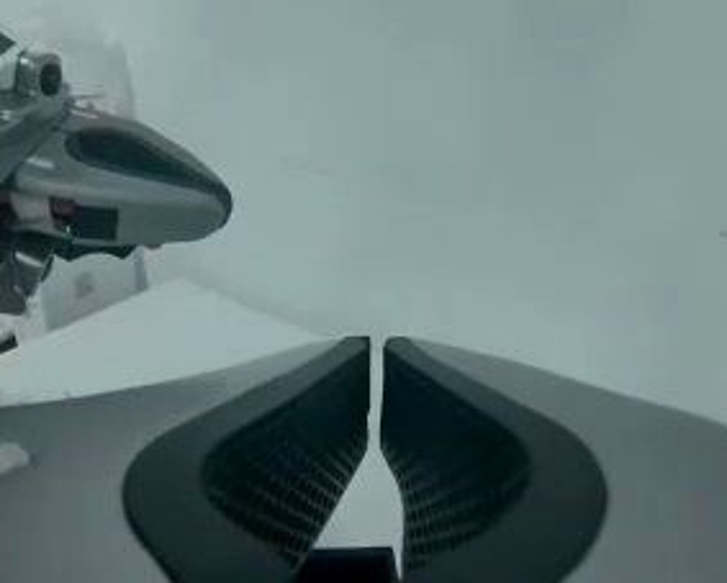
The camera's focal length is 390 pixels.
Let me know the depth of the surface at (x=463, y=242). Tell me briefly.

611 mm or so.

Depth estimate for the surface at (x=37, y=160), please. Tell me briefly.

Maybe 151 mm.

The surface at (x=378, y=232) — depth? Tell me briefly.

That's 664 mm.

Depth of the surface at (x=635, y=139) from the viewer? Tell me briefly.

441 mm, roughly.

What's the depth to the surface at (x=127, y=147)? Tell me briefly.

191 mm or so.

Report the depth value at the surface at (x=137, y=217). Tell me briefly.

I'd say 173 mm.

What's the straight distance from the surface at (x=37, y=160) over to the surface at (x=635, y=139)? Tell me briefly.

Estimated: 633 mm.

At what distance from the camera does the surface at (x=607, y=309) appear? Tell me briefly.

The camera is 564 mm from the surface at (x=607, y=309).

